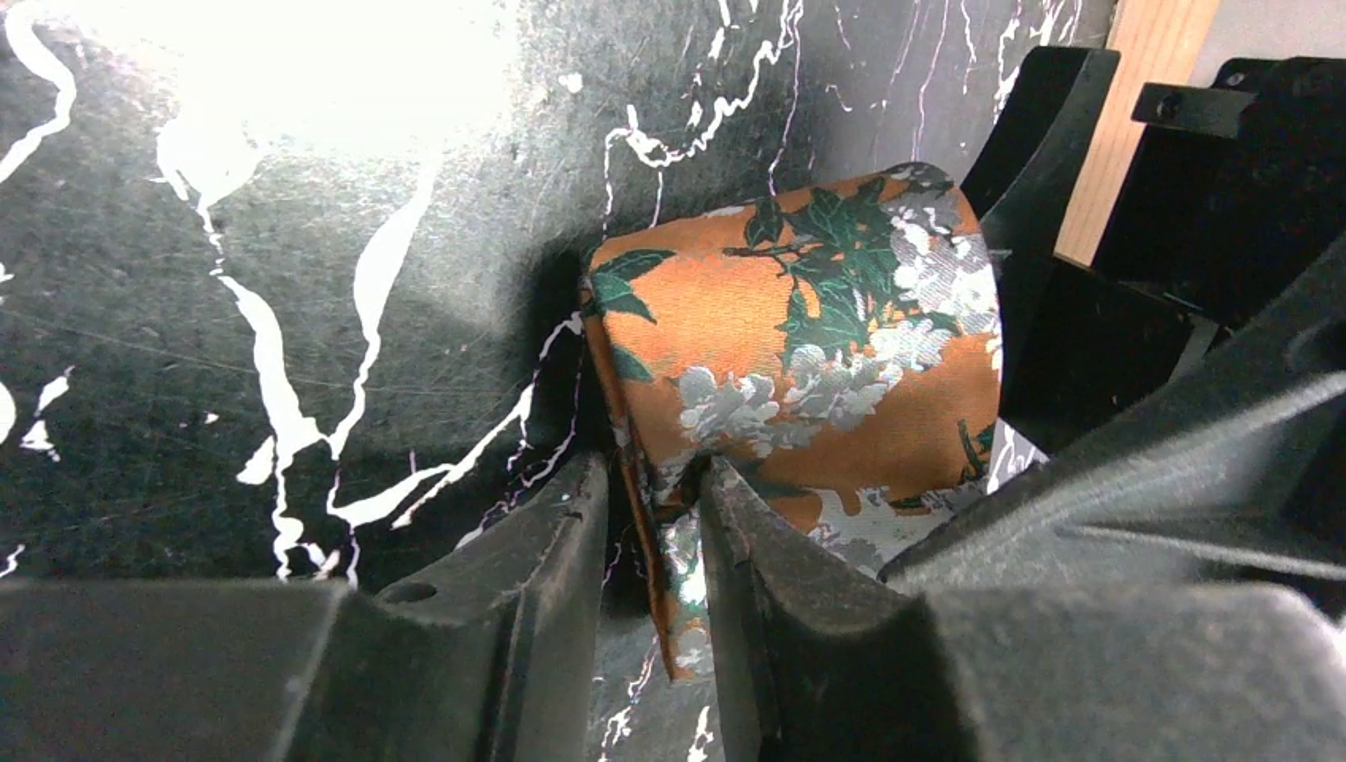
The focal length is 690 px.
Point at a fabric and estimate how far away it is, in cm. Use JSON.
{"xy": [792, 313], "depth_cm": 12.3}
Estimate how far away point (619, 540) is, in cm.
16.9
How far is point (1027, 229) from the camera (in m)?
0.17
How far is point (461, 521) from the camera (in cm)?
13.6
